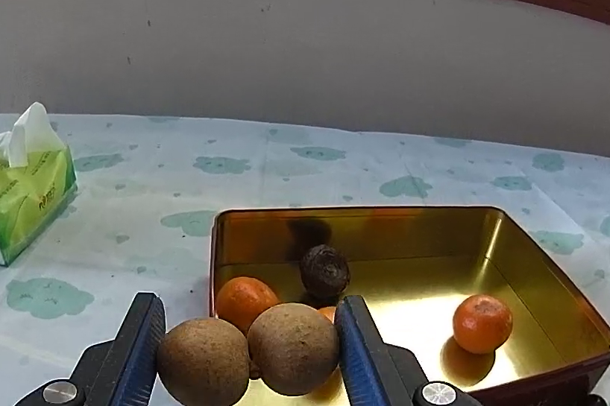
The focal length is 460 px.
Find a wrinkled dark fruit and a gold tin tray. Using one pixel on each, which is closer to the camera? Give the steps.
Wrinkled dark fruit: at (321, 267), depth ≈ 31.1 cm
Gold tin tray: at (417, 261), depth ≈ 36.0 cm
Depths: 31.1 < 36.0
Closer to the camera: wrinkled dark fruit
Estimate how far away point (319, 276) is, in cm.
30.9
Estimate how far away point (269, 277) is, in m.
0.338
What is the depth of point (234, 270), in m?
0.344
